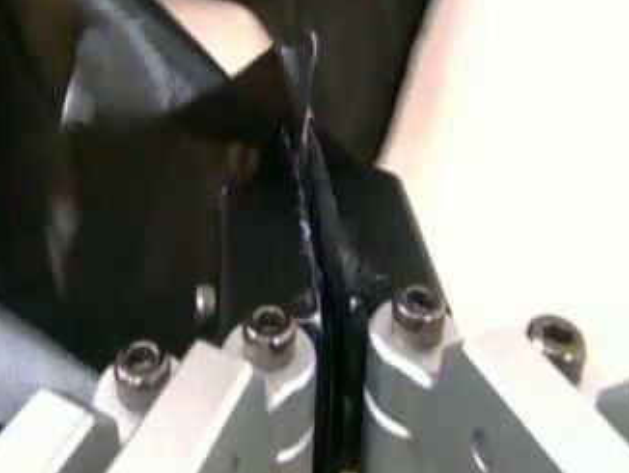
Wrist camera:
depth of the surface at x=236, y=26: 414 mm
estimated depth of the surface at x=369, y=114: 320 mm
farther target (the surface at x=323, y=18, the surface at x=537, y=203): the surface at x=537, y=203
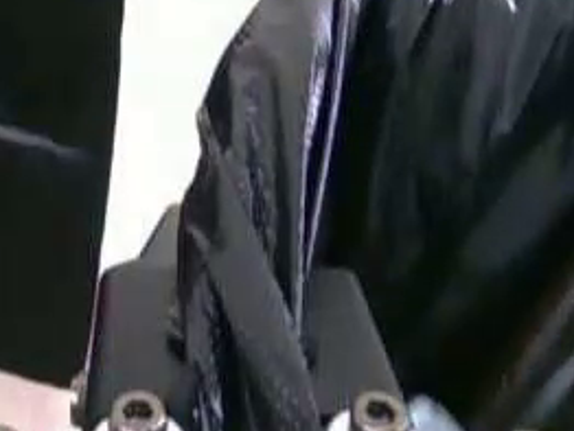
depth of the surface at x=75, y=158: 387 mm
estimated depth of the surface at x=36, y=283: 403 mm
farther target (the surface at x=99, y=51, the surface at x=294, y=136): the surface at x=99, y=51
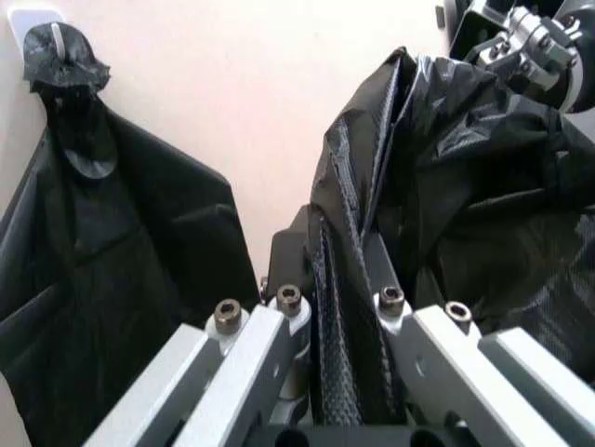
depth of the surface at x=119, y=205: 364 mm
estimated depth of the surface at x=61, y=49: 317 mm
farther target (the surface at x=255, y=373, the surface at x=150, y=81): the surface at x=150, y=81
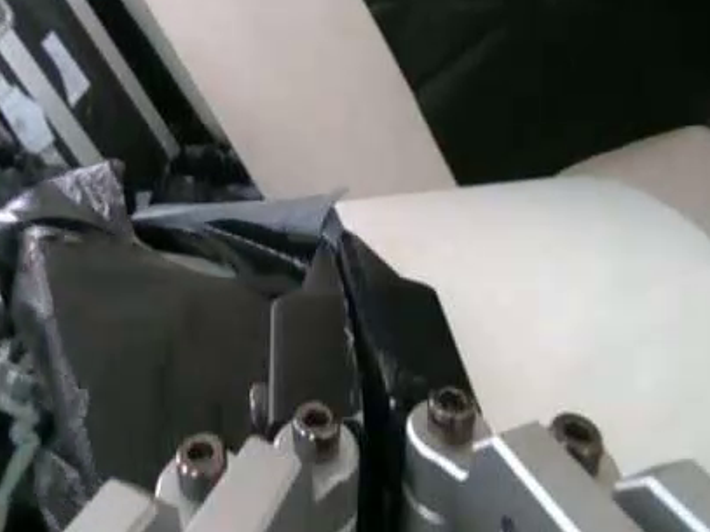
depth of the surface at x=674, y=190: 478 mm
estimated depth of the surface at x=464, y=170: 490 mm
farther target (the surface at x=435, y=61, the surface at x=250, y=180): the surface at x=250, y=180
